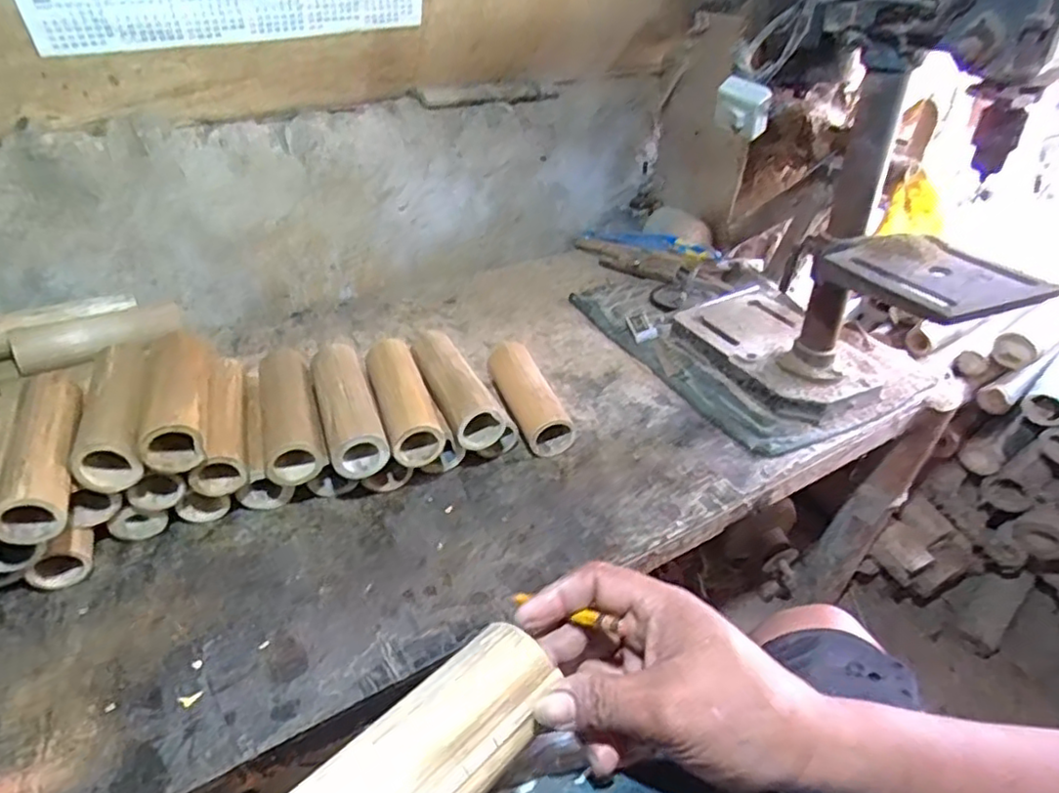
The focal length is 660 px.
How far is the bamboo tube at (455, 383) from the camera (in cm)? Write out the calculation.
Edge pixels: (423, 332), (493, 444)
Real size ≈ 15.6 cm
Apparent size = √((493 - 423)² + (444 - 332)²) = 132 px
Depth = focal length × real size / apparent size = 660 × 15.6 / 132 = 78.0 cm
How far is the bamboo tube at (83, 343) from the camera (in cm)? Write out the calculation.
Edge pixels: (10, 354), (183, 320)
Real size ≈ 21.8 cm
Apparent size = √((183 - 10)² + (354 - 320)²) = 176 px
Depth = focal length × real size / apparent size = 660 × 21.8 / 176 = 81.8 cm
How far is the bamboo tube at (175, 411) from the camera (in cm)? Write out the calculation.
Edge pixels: (182, 330), (168, 474)
Real size ≈ 14.5 cm
Apparent size = √((182 - 168)² + (474 - 330)²) = 145 px
Depth = focal length × real size / apparent size = 660 × 14.5 / 145 = 66.0 cm
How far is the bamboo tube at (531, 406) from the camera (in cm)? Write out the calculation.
Edge pixels: (500, 343), (561, 454)
Real size ≈ 16.0 cm
Apparent size = √((561 - 500)² + (454 - 343)²) = 127 px
Depth = focal length × real size / apparent size = 660 × 16.0 / 127 = 83.1 cm
